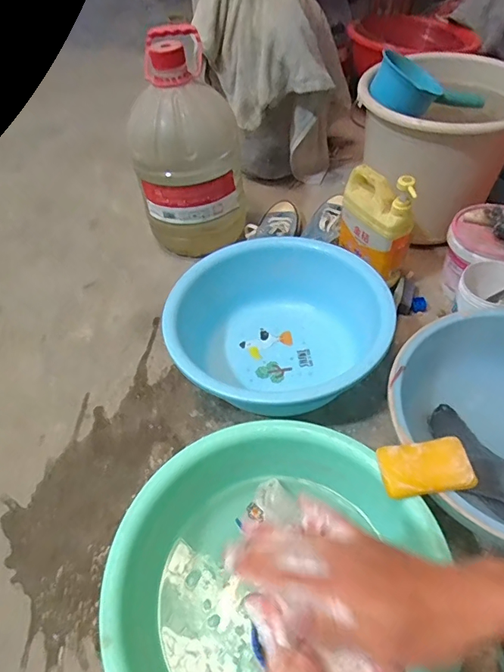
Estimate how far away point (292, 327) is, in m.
0.72
